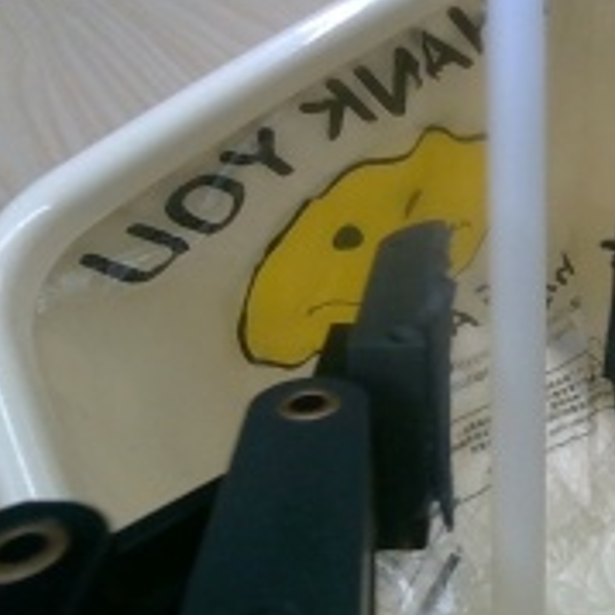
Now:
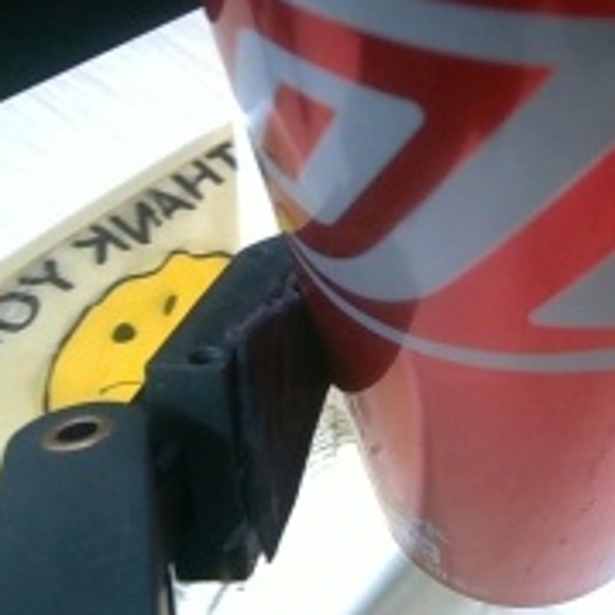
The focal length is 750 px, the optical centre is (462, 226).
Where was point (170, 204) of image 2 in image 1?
[438, 56]
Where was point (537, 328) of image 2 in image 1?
out of view
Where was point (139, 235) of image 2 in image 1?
[390, 99]
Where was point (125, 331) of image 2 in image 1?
[350, 235]
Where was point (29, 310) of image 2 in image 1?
[230, 203]
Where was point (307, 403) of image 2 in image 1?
on the gripper
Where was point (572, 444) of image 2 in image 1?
out of view
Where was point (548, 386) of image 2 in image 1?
out of view
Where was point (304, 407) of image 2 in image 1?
on the gripper
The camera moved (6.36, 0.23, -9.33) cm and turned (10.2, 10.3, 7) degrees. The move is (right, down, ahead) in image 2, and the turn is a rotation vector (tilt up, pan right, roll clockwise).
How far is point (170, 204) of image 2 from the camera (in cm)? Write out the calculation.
Same point in image 1: (438, 56)
Lens distortion: small
With the camera's turn undone = (438, 56) rotated by (-10.2, -10.3, -7) degrees = (290, 202)
Parallax in x = 290 − 170 = 120 px
Pixels from centre = 290 − 462 = -172 px
Depth = (focal length × move right − pixels from centre × move ahead) / parallax = (750 × 6.36 − (-172) × (-9.33)) / 120 = (4770 − 1604.76) / 120 = 3165.24 / 120 = 26.4 cm
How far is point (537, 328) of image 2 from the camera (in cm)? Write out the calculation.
Same point in image 1: out of view, so can't triangulate
Depth ≈ 6.0 cm
